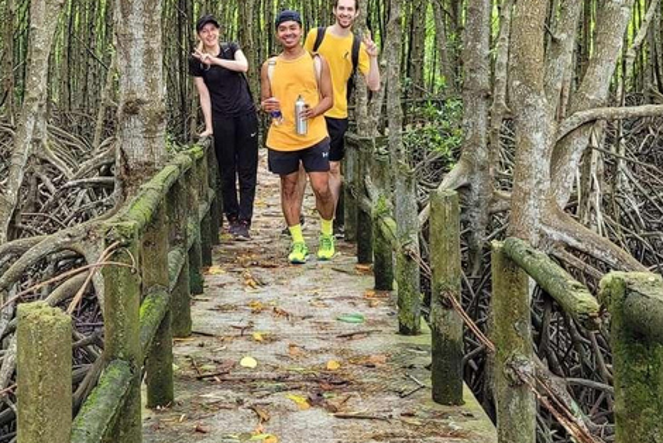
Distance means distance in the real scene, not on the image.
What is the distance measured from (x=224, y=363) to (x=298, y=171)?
207cm

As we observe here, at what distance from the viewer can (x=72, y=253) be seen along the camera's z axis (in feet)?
12.7

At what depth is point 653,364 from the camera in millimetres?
1437

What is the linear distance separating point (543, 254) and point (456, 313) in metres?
1.01

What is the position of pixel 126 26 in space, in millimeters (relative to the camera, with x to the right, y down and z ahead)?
(-798, -760, 3560)

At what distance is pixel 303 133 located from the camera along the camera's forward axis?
5.43m

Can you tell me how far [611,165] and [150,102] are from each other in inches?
169

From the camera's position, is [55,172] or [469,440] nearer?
[469,440]

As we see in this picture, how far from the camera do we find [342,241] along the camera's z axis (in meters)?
6.60

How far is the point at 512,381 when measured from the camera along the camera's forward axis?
2.34 m

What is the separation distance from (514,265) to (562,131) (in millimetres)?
1558

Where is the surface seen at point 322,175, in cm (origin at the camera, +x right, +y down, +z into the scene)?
(-5, -27, 548)

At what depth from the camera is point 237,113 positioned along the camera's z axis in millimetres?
6064

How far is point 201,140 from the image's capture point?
20.0 feet

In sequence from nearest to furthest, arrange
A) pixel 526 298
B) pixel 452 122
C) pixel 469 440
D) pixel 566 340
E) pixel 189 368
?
pixel 526 298 → pixel 469 440 → pixel 189 368 → pixel 566 340 → pixel 452 122

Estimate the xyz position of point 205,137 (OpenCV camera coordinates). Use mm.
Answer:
(-835, -557, 6087)

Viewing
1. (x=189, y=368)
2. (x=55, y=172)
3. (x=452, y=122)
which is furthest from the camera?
(x=452, y=122)

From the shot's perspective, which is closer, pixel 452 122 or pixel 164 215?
pixel 164 215

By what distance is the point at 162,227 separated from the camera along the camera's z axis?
10.2ft

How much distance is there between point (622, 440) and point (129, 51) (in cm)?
261

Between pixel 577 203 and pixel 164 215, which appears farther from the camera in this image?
pixel 577 203

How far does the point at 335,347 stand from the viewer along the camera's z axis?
3.97 metres

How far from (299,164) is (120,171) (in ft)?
6.81
